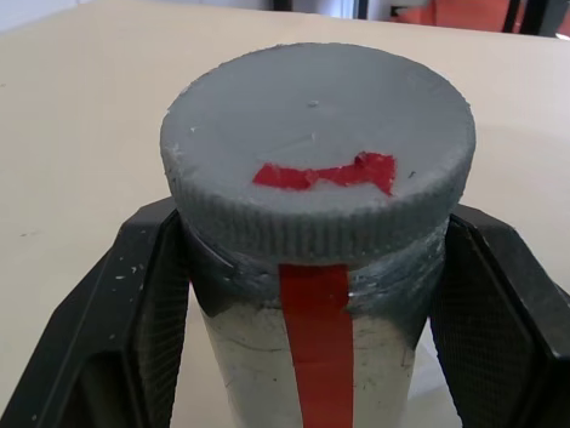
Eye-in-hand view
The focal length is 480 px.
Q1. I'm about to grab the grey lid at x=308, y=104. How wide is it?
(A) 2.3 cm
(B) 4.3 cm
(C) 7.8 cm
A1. B

